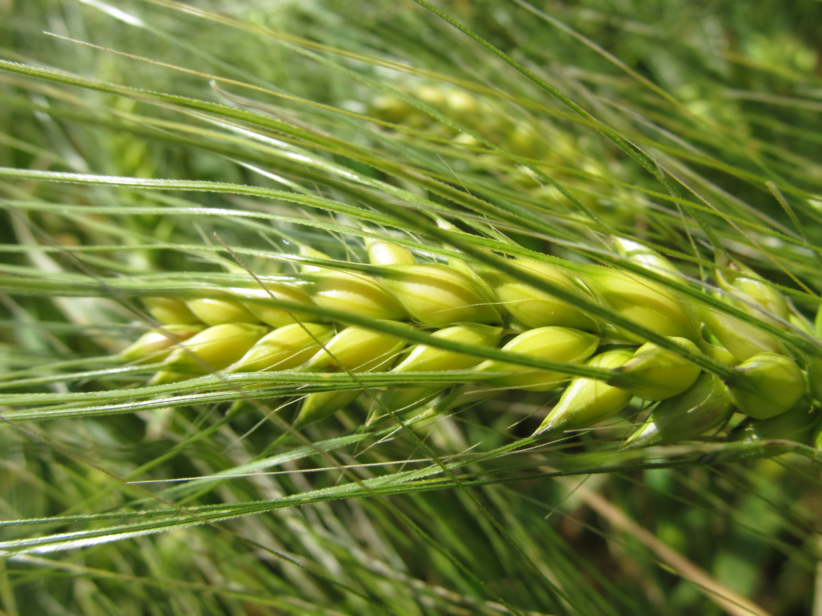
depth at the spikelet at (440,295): 1.9 inches.
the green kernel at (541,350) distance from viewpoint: 1.9 inches.
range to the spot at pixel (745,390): 1.8 inches.
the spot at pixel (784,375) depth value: 1.8 inches.
